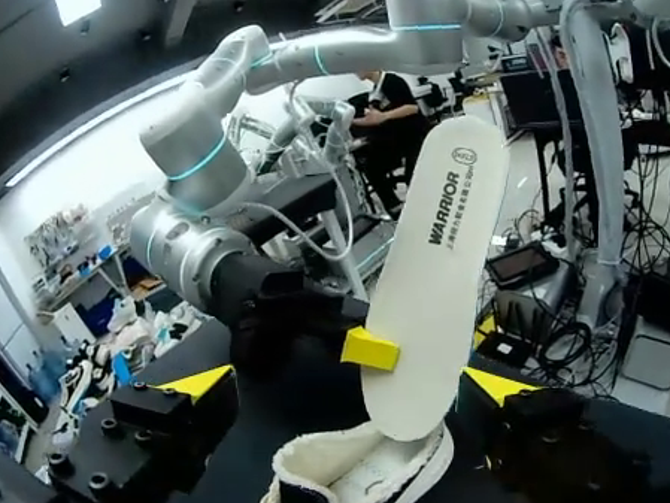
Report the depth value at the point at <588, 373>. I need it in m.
0.731 m
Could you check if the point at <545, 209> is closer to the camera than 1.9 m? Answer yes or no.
yes
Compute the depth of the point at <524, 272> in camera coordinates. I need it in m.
0.969 m
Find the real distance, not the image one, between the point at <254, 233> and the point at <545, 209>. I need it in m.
1.307 m
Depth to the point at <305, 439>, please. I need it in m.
0.222 m
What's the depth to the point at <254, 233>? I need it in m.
1.297 m
